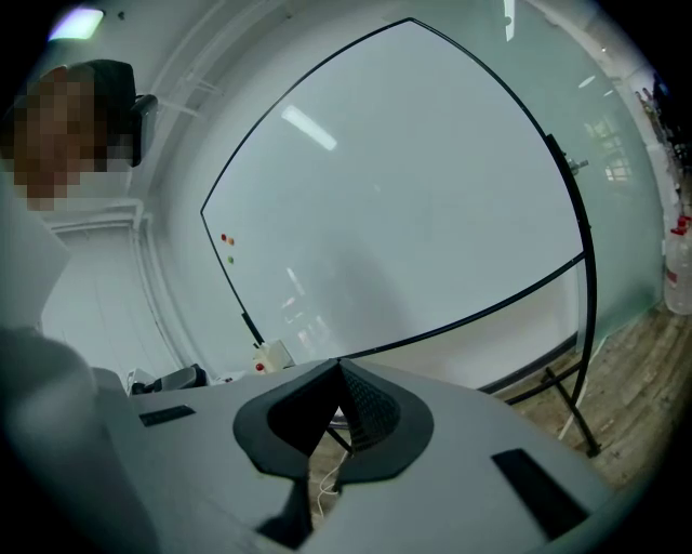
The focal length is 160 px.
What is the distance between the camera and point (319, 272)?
1.549 ft

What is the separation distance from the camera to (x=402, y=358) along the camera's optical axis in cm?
53.4

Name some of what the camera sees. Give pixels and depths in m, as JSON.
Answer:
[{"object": "board", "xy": [411, 195], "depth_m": 0.336}]

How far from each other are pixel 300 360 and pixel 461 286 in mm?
633

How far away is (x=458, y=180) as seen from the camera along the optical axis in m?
0.288

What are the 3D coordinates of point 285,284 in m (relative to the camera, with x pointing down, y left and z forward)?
(0.023, 0.197, 0.533)

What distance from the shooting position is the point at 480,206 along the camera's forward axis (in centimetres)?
28.5

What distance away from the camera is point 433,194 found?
0.318m

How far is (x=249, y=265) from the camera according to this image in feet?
1.912

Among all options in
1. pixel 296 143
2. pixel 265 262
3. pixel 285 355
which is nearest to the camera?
pixel 296 143

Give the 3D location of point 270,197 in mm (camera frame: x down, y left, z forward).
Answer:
(-256, 236, 469)

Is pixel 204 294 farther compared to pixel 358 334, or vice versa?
pixel 204 294

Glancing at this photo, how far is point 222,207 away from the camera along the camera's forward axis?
0.568 metres

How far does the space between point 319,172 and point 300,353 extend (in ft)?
2.081

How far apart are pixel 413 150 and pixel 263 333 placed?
0.836 meters

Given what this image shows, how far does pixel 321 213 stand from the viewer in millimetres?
424

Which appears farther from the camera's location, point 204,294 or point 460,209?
point 204,294

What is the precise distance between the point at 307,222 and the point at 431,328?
0.451 m
